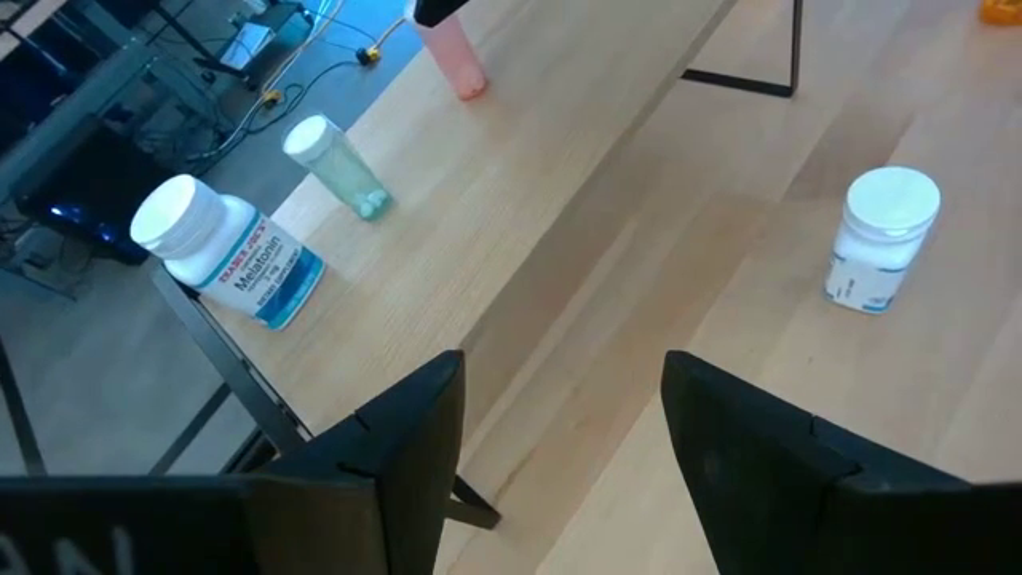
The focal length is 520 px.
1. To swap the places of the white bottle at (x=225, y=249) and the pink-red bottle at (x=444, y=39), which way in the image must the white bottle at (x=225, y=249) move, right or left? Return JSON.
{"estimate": "right"}
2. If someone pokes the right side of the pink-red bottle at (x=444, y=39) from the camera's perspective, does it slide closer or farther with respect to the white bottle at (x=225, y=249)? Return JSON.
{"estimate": "closer"}
